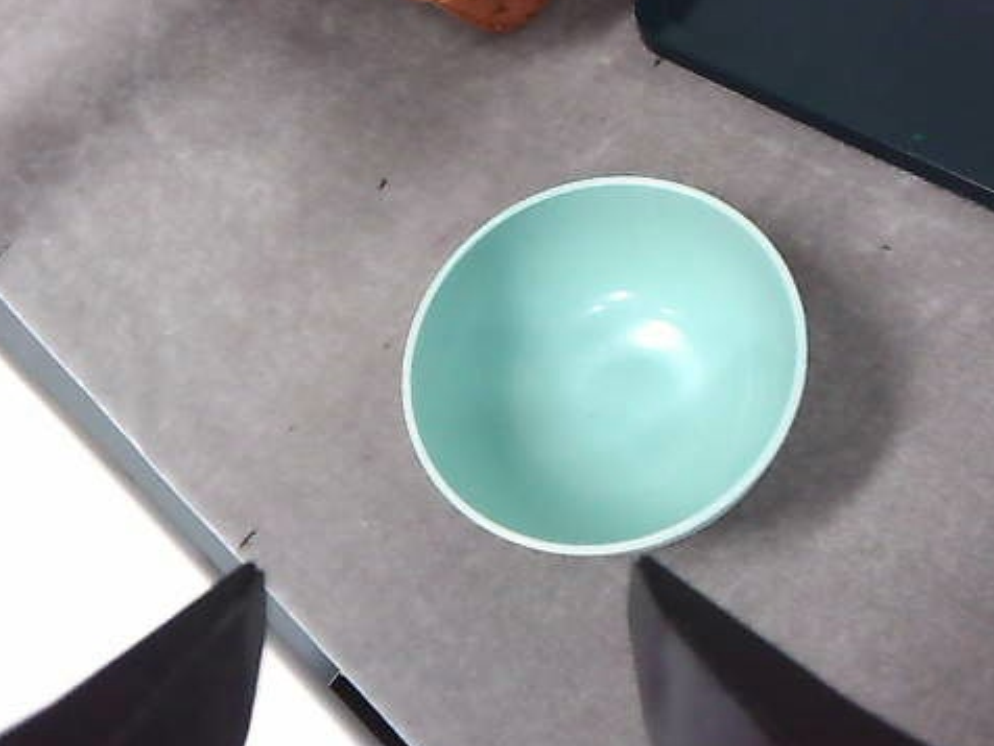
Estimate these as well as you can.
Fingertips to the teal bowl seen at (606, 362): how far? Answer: About 21.3 cm from the teal bowl seen at (606, 362).
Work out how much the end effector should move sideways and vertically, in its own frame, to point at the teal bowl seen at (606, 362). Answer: The in-plane displacement from the gripper axis to the teal bowl seen at (606, 362) amounts to 5.6 cm right and 4.5 cm down.
